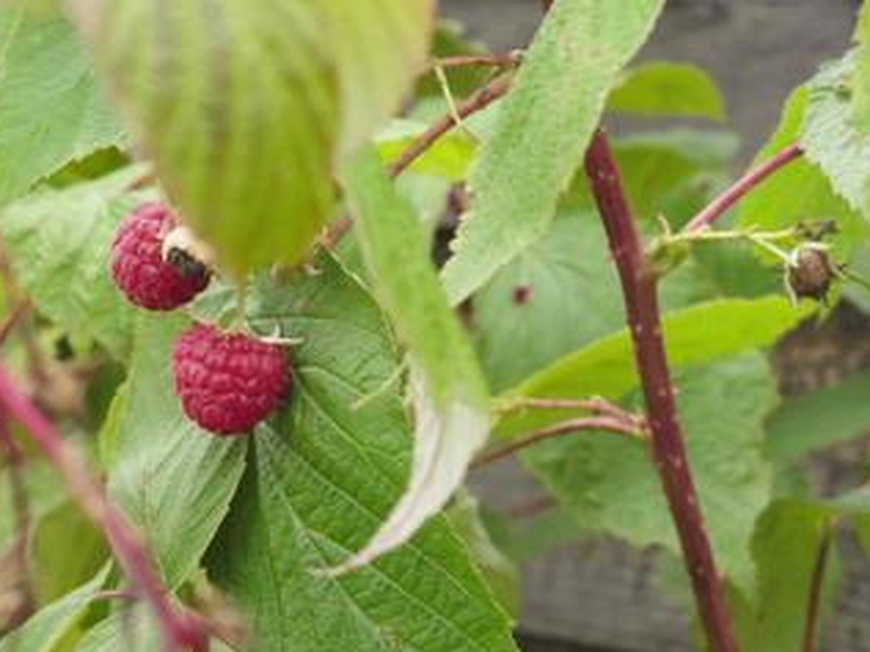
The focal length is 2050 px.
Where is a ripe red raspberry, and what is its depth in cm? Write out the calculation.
Pixel: (227, 378)
Opposite edges: (172, 361), (282, 394)
Apparent size = sqrt((282 - 172)^2 + (394 - 361)^2) = 115 px
Real size: about 1.9 cm
Distance = focal length * real size / apparent size = 2050 * 1.9 / 115 = 33.9 cm
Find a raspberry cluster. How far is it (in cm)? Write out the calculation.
Pixel: (199, 350)
Opposite edges: (128, 215), (257, 422)
Apparent size = sqrt((257 - 128)^2 + (422 - 215)^2) = 244 px
Real size: about 4.1 cm
Distance = focal length * real size / apparent size = 2050 * 4.1 / 244 = 34.4 cm
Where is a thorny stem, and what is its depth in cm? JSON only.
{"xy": [673, 449], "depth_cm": 42.4}
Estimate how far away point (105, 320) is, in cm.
48.6
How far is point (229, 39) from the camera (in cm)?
24.6
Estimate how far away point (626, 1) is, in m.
0.33
